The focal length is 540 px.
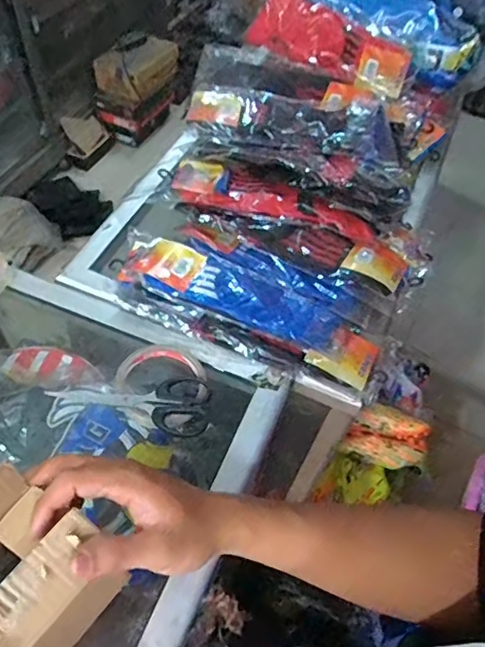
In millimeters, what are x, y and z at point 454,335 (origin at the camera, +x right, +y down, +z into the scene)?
(748, 47, 1943)

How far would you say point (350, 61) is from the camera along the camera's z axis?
805 mm

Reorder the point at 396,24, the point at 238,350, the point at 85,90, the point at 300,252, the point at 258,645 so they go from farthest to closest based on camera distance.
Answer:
the point at 85,90 → the point at 258,645 → the point at 396,24 → the point at 300,252 → the point at 238,350

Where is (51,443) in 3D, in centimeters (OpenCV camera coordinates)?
(-20.1, 12.7, 55.7)

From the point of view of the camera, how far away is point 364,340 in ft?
1.934

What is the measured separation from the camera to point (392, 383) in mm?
1317

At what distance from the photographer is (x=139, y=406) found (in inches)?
19.79

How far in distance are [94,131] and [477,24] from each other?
1882 millimetres

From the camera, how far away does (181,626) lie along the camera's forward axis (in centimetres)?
41.2

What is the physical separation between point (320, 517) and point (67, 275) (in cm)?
39.3

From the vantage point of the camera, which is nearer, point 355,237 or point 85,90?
point 355,237

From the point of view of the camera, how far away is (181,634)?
0.409 meters

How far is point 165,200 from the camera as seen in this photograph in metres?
0.655

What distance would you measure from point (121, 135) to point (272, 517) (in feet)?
7.546

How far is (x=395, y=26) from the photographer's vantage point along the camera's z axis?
0.800 metres

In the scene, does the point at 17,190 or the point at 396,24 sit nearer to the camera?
the point at 396,24

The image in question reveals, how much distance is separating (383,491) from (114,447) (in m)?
0.785

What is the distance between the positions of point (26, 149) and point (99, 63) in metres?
0.559

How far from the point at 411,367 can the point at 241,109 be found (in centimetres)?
89.0

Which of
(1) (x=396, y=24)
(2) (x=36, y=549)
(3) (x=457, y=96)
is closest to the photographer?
(2) (x=36, y=549)

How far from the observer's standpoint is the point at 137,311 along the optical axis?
57.8cm

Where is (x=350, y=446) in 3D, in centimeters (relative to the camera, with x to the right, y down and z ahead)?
(23.4, 27.1, 118.7)

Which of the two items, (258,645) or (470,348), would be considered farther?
(470,348)
